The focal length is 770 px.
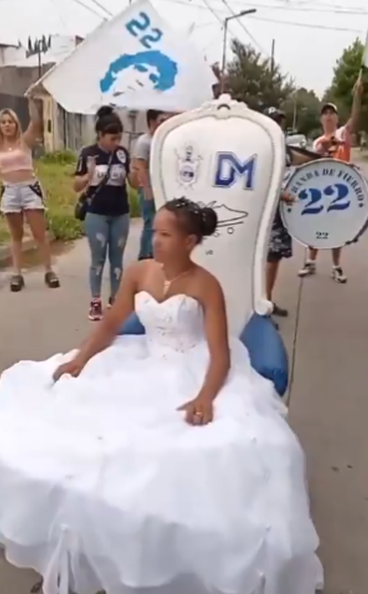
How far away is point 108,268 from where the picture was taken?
6.31 metres

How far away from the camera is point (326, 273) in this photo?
22.4ft

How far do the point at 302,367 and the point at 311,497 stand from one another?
147cm

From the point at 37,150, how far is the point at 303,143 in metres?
3.04

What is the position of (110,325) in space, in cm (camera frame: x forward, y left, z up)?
(269, 25, -10)

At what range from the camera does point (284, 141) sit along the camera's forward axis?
129 inches

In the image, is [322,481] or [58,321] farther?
[58,321]

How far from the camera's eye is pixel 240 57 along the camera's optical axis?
61.0ft

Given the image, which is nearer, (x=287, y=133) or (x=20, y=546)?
(x=20, y=546)

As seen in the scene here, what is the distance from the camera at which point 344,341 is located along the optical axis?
4.91 meters

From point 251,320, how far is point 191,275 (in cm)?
61

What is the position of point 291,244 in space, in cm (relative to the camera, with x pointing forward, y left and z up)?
(523, -73, 35)

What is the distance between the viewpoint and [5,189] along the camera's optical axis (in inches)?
225

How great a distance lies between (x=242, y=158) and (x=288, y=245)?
199cm

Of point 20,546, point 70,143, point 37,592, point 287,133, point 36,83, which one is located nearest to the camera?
point 20,546

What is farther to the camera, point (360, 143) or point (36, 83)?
point (360, 143)

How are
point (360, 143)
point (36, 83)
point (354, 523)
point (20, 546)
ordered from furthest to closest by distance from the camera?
point (360, 143)
point (36, 83)
point (354, 523)
point (20, 546)

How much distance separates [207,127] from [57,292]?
288 cm

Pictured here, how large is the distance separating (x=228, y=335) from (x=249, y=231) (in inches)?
25.7

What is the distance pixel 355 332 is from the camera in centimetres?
511

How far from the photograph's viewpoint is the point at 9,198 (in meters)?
5.70

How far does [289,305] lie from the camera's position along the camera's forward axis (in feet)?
18.6

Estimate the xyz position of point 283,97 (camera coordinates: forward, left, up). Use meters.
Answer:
(20.52, -2.64, 5.26)
